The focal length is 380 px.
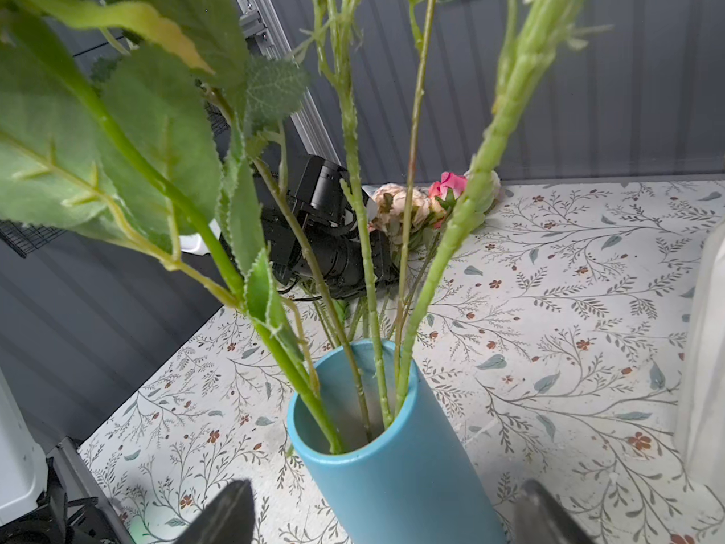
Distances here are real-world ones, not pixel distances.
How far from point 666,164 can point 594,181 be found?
97mm

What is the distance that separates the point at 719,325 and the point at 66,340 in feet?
2.71

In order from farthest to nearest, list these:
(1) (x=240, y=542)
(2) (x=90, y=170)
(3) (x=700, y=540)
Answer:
(3) (x=700, y=540), (2) (x=90, y=170), (1) (x=240, y=542)

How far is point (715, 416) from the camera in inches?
8.81

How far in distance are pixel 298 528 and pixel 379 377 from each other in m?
0.26

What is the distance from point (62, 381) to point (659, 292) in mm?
876

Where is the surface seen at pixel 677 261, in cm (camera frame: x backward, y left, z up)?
(-42.4, -36.6, 1.2)

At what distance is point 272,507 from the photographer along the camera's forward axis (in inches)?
16.11

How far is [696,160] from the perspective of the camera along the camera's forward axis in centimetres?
53.1

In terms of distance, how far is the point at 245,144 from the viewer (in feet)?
0.45

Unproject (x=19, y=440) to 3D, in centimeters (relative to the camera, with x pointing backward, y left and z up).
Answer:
(-34.6, 29.6, -13.7)

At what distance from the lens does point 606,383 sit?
358 millimetres

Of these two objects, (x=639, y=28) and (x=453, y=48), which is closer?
(x=639, y=28)

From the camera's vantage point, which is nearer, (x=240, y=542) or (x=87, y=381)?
(x=240, y=542)

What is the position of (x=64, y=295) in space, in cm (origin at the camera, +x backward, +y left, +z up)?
(-65.2, 48.2, -3.7)

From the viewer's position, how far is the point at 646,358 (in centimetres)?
35.9

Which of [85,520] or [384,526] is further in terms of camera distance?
[85,520]

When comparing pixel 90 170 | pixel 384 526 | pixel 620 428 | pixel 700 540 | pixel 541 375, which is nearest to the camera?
pixel 90 170

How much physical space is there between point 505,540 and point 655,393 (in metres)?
0.19

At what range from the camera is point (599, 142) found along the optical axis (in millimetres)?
592

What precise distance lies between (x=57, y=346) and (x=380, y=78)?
720 millimetres

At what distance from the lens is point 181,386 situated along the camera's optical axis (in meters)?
0.63

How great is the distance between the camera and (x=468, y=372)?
0.43m
